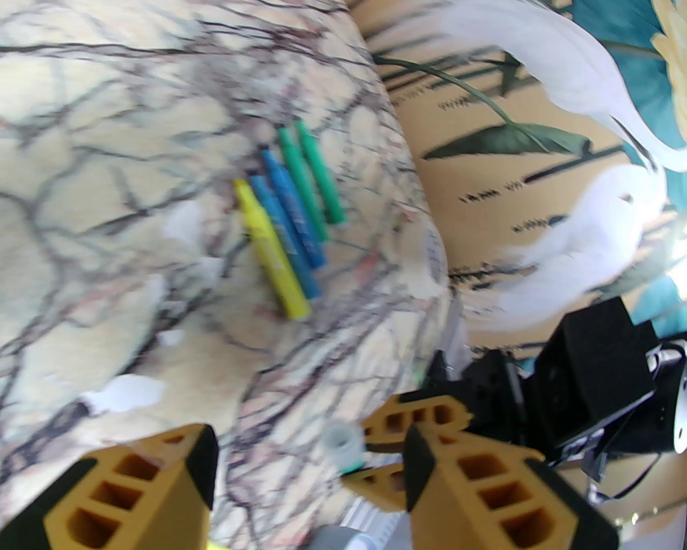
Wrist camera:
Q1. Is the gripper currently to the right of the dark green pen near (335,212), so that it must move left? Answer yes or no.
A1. No.

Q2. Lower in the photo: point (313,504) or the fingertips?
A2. Point (313,504).

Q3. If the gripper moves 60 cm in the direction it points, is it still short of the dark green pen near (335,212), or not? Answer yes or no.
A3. No.

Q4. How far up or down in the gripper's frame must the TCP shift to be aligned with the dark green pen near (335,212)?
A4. 3.4 cm down.

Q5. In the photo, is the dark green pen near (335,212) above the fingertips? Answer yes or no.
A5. Yes.

